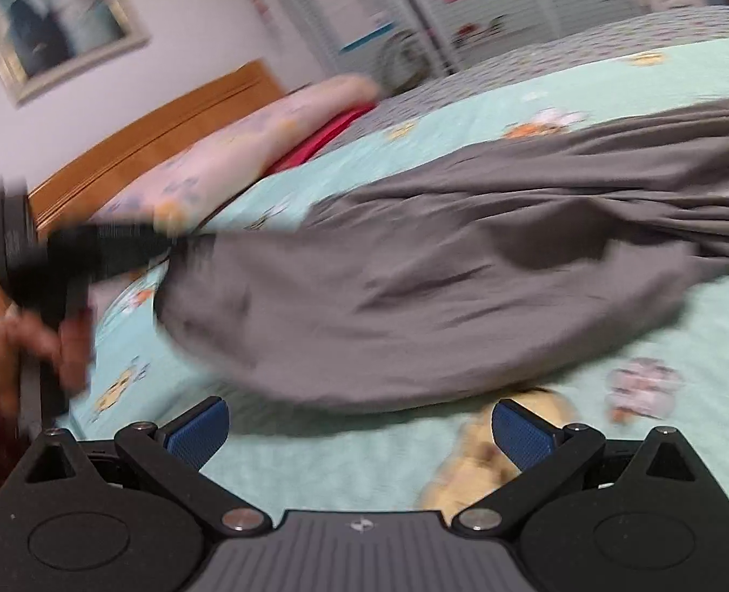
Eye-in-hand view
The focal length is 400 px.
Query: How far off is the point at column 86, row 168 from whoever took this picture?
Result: 1147 mm.
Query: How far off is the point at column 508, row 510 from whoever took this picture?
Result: 59 mm.
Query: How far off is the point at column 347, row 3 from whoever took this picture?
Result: 2124 mm.
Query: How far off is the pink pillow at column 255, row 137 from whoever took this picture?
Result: 1213 mm.
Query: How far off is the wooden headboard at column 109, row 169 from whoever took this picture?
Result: 1218 mm.
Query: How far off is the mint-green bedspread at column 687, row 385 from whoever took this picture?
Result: 133 mm.
